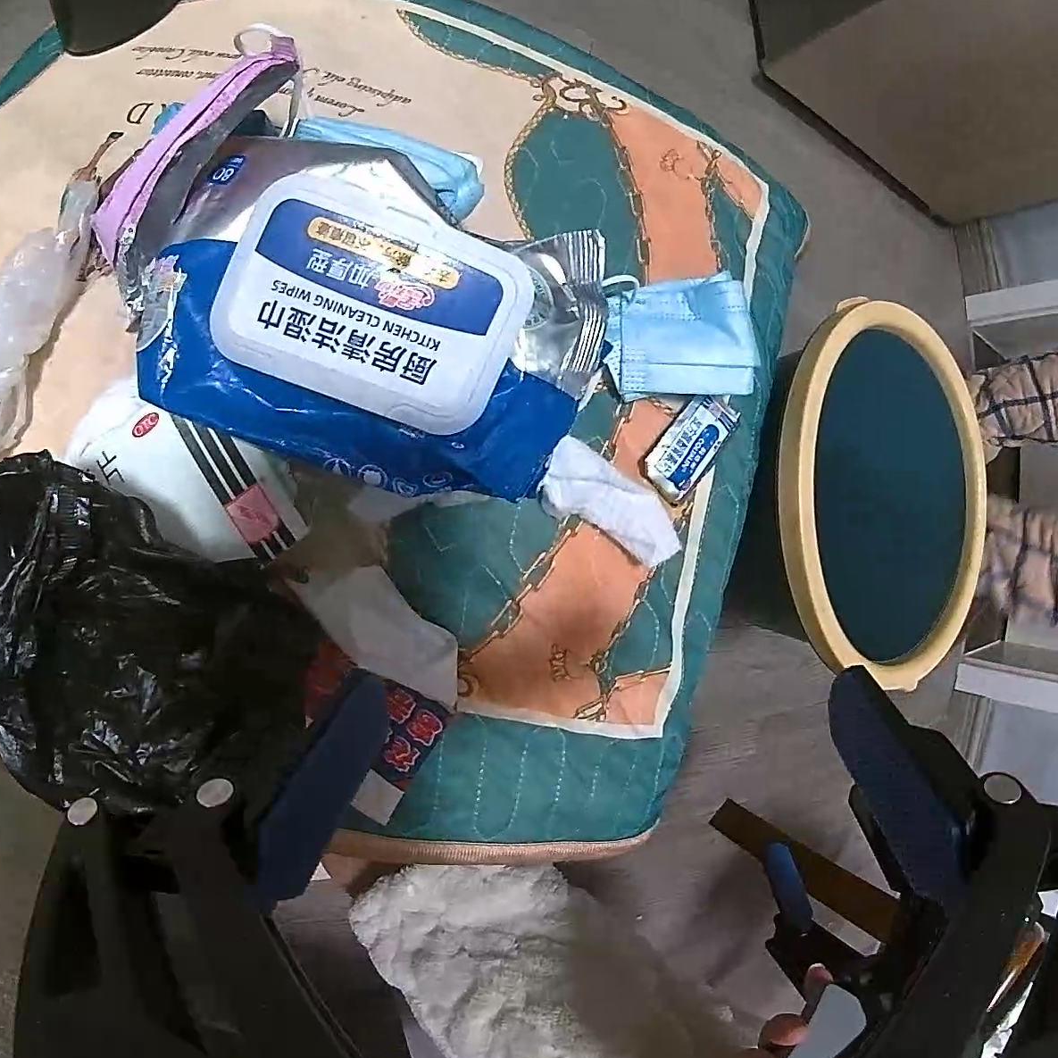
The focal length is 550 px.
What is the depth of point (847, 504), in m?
0.494
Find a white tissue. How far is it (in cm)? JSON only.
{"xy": [615, 504], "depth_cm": 25.1}
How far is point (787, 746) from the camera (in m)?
0.674
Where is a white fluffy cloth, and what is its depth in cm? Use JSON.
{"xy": [525, 968], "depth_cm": 30.7}
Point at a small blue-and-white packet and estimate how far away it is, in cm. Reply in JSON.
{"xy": [692, 445], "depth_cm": 27.1}
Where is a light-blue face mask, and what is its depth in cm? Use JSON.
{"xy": [687, 344], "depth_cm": 24.9}
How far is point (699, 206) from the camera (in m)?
0.270
